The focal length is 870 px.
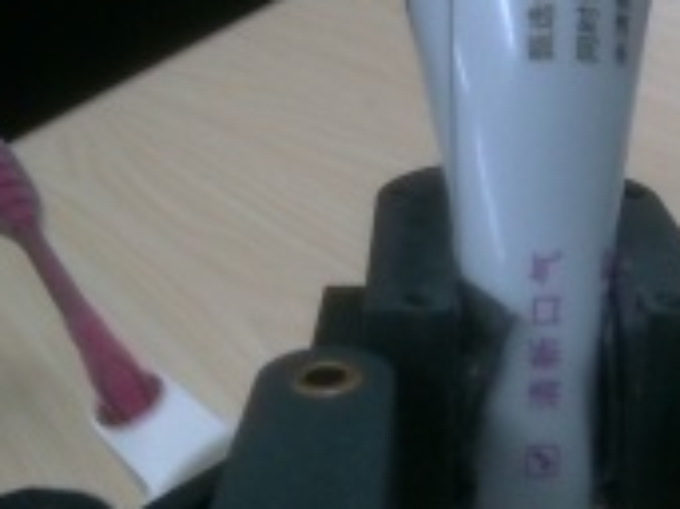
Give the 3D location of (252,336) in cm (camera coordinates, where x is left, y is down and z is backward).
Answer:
(3.7, 3.5, -39.1)

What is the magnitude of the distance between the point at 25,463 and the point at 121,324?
0.246ft

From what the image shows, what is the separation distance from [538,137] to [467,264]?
0.015m

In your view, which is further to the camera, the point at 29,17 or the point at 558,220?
the point at 29,17

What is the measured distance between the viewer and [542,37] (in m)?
0.075

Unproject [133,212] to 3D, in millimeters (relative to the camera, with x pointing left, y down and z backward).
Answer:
(112, -24, -487)

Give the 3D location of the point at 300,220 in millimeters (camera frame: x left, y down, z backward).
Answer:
(19, -18, -443)

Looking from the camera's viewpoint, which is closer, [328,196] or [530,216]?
[530,216]

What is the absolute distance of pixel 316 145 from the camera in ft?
1.609

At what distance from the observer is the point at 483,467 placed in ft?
0.276

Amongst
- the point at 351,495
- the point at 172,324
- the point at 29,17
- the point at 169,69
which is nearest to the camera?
the point at 351,495

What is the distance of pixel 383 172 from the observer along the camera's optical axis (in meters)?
0.455

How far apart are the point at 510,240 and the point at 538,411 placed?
0.016 meters

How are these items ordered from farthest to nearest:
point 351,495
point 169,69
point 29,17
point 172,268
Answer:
point 29,17
point 169,69
point 172,268
point 351,495

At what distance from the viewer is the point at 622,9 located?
0.076m

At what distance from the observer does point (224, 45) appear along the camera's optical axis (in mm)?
615

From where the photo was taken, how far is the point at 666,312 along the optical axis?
0.239ft

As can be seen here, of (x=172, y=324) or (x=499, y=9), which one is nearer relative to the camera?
(x=499, y=9)

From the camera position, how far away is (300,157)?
19.13 inches

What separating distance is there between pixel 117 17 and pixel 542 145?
2.288ft

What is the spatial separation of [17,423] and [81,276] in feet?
0.295

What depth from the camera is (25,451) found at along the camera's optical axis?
37.7cm
